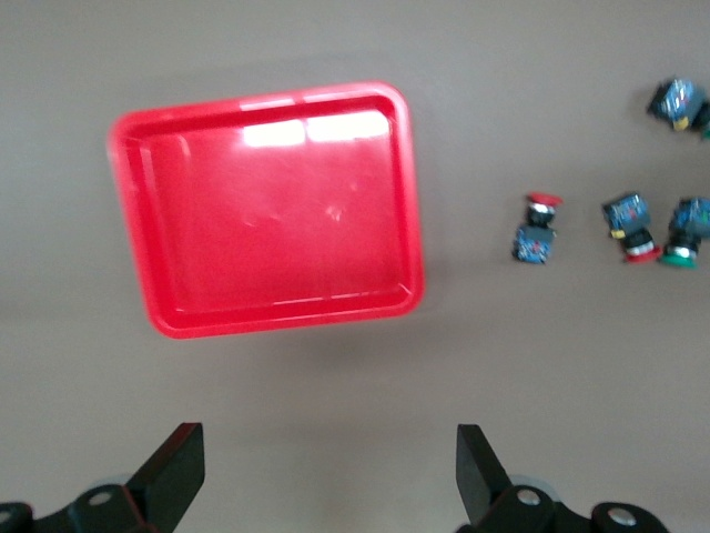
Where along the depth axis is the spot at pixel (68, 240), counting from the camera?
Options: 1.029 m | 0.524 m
0.524 m
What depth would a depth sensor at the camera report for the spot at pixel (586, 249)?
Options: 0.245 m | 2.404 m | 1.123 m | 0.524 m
0.524 m
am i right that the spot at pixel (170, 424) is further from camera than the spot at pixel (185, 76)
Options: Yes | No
Yes
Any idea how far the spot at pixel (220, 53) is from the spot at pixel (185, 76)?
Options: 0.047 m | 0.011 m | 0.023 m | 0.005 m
0.047 m
